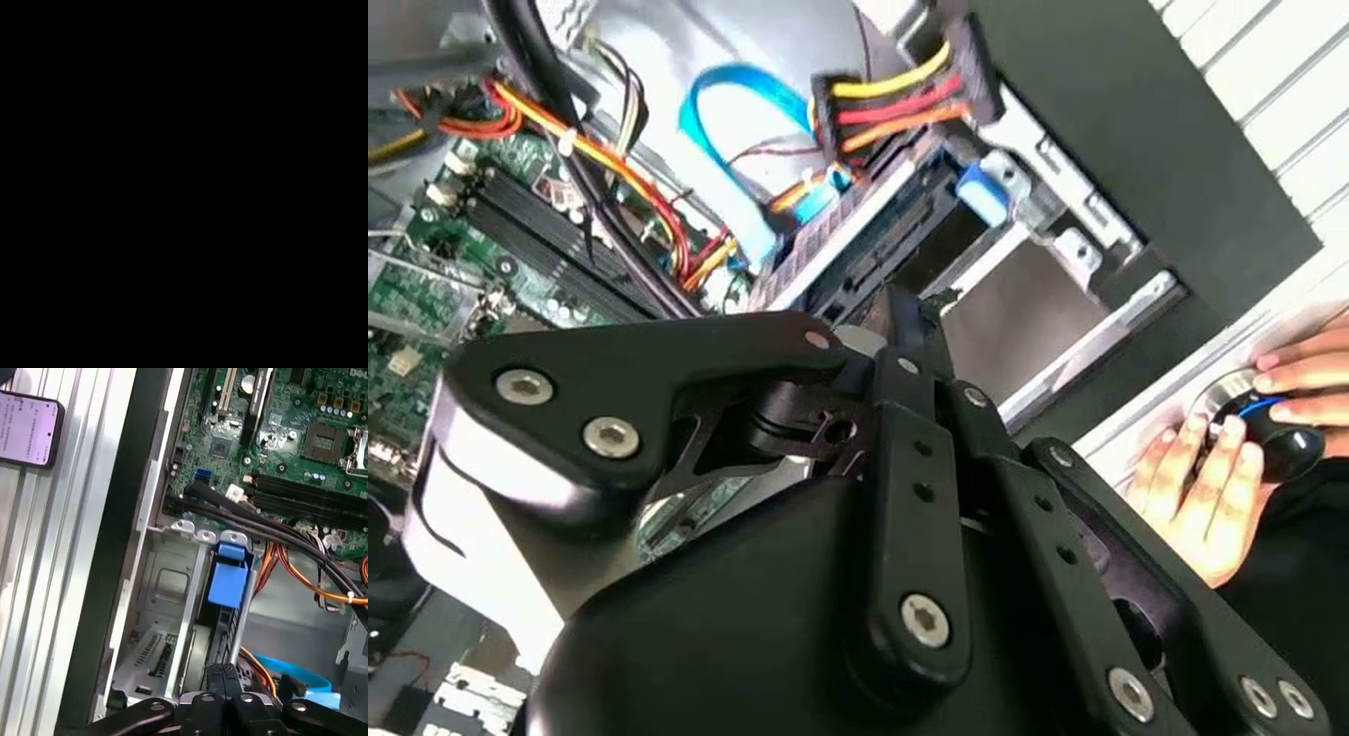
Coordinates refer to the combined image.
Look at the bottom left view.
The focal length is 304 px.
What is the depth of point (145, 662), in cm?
25.7
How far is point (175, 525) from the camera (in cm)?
19.7
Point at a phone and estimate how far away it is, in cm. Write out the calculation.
Pixel: (7, 425)
Opposite edges: (0, 460), (12, 393)
Apparent span = √((12 - 0)² + (460 - 393)²) = 68 px
True span ≈ 7.8 cm
Depth = focal length · true span / apparent span = 304 · 7.8 / 68 = 34.9 cm
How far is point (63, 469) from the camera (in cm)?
35.6
